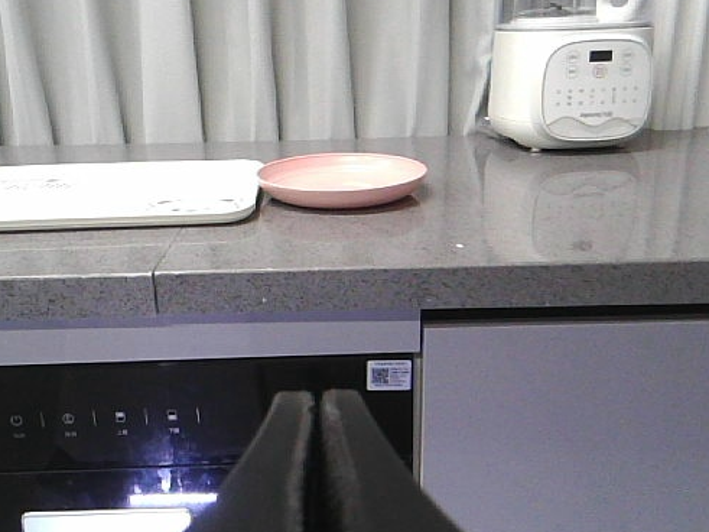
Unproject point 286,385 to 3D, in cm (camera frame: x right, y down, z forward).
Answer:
(-6.2, 10.9, 65.2)

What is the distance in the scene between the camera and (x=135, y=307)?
1.975 ft

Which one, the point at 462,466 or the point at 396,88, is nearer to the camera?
the point at 462,466

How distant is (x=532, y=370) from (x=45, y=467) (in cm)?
46.0

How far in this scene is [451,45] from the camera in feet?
3.890

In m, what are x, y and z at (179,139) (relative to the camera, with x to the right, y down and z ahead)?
(-0.295, -0.213, 1.199)

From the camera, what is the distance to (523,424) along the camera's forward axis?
66.9 cm

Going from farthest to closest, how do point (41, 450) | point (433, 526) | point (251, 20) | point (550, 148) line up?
point (251, 20)
point (550, 148)
point (41, 450)
point (433, 526)

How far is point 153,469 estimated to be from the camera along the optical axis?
26.61 inches

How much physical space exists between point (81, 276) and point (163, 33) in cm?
66.7

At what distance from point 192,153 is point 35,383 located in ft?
1.793

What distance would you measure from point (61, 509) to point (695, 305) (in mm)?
613

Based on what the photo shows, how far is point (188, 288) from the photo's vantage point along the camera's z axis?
0.600m

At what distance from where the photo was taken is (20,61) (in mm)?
1142

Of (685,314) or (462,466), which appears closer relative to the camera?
(685,314)

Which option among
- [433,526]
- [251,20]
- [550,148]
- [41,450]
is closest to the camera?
[433,526]

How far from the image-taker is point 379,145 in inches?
45.22

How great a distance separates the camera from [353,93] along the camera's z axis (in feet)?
3.940

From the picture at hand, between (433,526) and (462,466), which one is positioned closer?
(433,526)

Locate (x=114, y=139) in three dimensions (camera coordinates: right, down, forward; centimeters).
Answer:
(-40.4, -21.3, 119.4)

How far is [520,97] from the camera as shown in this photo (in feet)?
3.379

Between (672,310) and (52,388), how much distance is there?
552mm

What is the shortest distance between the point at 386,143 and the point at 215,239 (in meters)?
0.541
